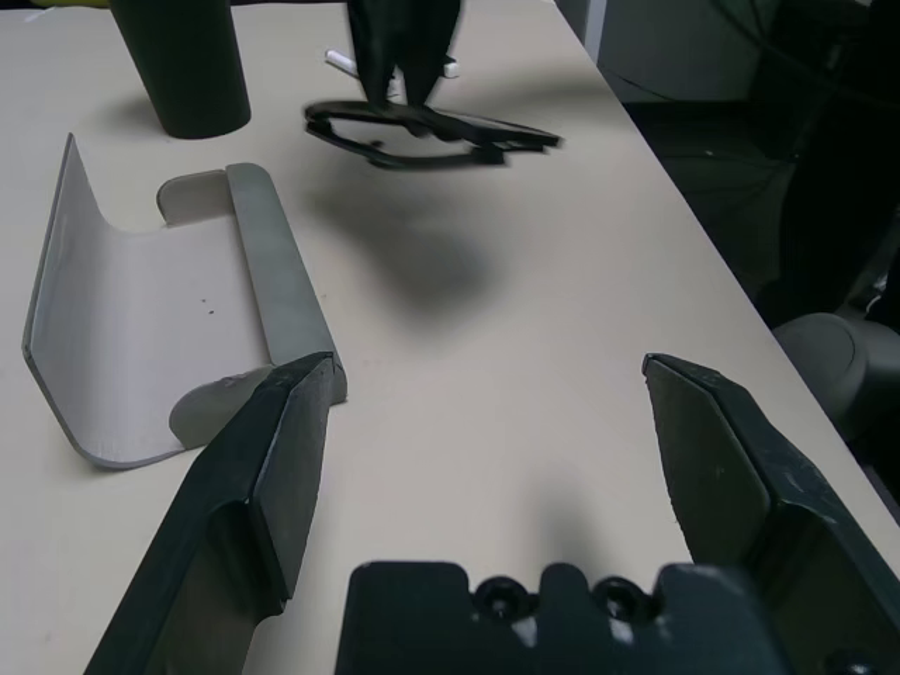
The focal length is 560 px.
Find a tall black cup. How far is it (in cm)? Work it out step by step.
Pixel: (184, 63)
Edge pixels: (140, 73), (238, 54)
Apparent size = √((238 - 140)² + (73 - 54)²) = 100 px
True size ≈ 6.1 cm
Depth = focal length · true size / apparent size = 560 · 6.1 / 100 = 34.2 cm
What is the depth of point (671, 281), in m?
0.241
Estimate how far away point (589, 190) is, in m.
0.303
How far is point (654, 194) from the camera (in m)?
0.296
